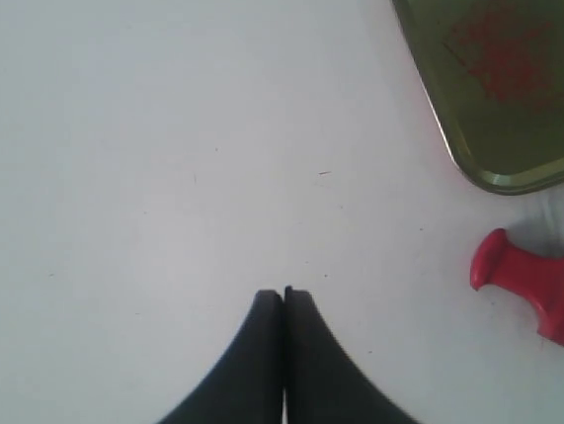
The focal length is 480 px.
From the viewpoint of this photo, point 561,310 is 7.8 inches away.
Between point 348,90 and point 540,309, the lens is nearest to point 540,309.
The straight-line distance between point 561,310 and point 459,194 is 2.5 inches.
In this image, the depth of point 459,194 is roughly 8.9 inches.
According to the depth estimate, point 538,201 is 8.7 inches from the camera.
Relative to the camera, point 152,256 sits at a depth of 9.6 inches.
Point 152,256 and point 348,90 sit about 5.0 inches from each other.
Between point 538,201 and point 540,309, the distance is 1.9 inches.
